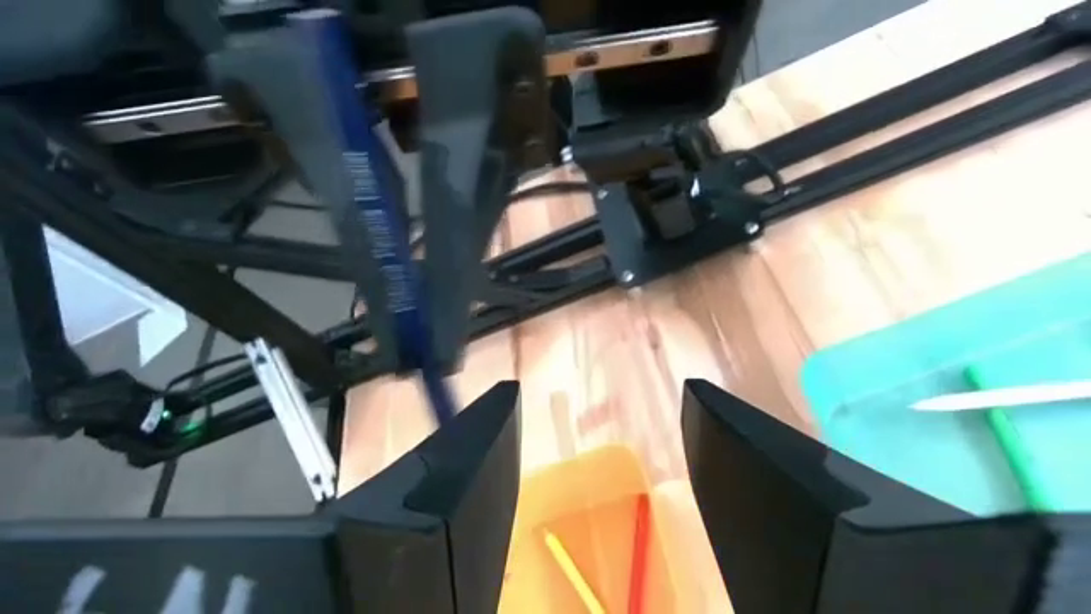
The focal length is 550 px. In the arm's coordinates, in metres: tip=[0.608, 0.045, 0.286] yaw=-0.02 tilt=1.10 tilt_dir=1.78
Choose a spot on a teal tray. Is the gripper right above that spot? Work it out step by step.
Teal tray: at (1013, 331)
Where the gripper would land: below the image
Offset right in the image ≈ 0.178 m
Offset up in the image ≈ 0.154 m
Image right, in the arm's axes = (cos(yaw), sin(yaw)) = (cos(-0.02), sin(-0.02)) = (1.000, -0.020)
Image up, in the arm's axes = (-sin(yaw), cos(yaw)) = (0.020, 1.000)
Move = offset right × image right + offset up × image up = 0.178 × (1.000, -0.020) + 0.154 × (0.020, 1.000) = (0.181, 0.150) m
Target = tip + move = (0.608, 0.045) + (0.181, 0.150) = (0.789, 0.195) m
Distance to move = √(0.181² + 0.150²) = 0.235 m
Lined up (within 0.02 m)? 0.235 ≥ 0.02, so no
